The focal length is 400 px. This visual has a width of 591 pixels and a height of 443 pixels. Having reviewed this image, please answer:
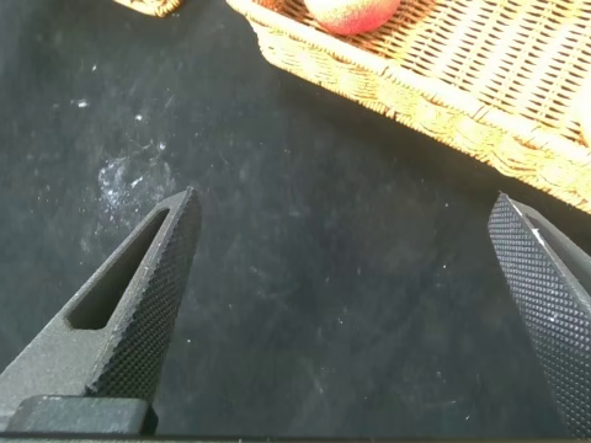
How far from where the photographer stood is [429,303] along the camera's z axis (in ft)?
0.822

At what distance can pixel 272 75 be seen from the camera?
1.041 ft

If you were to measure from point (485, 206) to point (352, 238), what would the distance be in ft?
0.290

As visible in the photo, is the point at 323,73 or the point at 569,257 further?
the point at 323,73

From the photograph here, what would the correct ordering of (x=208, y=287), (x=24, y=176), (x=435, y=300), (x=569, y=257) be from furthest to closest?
(x=24, y=176), (x=208, y=287), (x=435, y=300), (x=569, y=257)

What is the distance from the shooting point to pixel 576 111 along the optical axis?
0.777 feet

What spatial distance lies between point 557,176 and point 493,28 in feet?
0.379

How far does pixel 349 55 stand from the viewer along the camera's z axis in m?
0.224

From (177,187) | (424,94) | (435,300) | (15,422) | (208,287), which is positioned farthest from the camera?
(177,187)

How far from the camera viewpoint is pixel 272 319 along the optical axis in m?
0.282

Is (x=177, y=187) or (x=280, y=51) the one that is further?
(x=177, y=187)

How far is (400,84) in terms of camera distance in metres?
0.215

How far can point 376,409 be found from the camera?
249 mm

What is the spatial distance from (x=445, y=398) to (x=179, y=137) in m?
0.275

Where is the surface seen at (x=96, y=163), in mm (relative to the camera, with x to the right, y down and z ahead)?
(-172, -51, 355)

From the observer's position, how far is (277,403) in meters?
0.270

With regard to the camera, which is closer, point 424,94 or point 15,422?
point 15,422

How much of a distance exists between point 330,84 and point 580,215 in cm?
18.4

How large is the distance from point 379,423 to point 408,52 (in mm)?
250

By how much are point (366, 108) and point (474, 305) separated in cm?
15.4

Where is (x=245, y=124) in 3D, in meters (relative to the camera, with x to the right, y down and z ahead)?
(-0.039, -0.076, 0.317)

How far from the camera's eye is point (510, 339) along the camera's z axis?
0.762 ft

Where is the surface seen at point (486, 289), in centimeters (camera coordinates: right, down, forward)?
(11.9, 4.2, 24.1)
